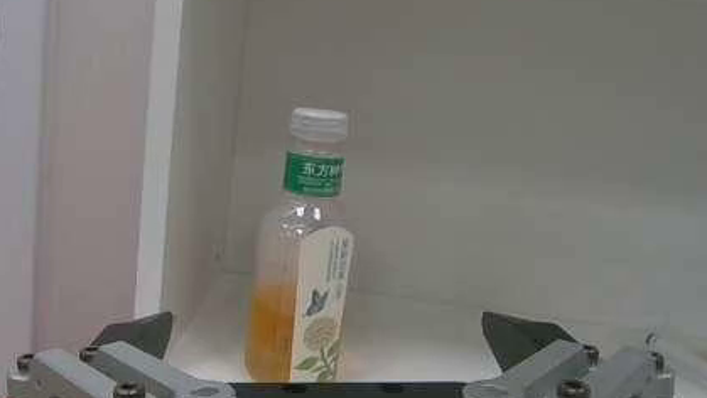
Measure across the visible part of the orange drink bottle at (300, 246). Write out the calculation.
Real size ≈ 6.8 cm
Edges: (257, 241), (352, 253)
Apparent size = √((352 − 257)² + (253 − 241)²) = 96 px
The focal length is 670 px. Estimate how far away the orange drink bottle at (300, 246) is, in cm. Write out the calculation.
Depth = focal length × real size / apparent size = 670 × 6.8 / 96 = 47.5 cm
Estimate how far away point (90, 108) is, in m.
0.706
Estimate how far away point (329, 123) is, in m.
0.450
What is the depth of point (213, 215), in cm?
62.2
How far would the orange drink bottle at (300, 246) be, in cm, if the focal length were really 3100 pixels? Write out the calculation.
Depth = focal length × real size / apparent size = 3100 × 6.8 / 96 = 219.6 cm
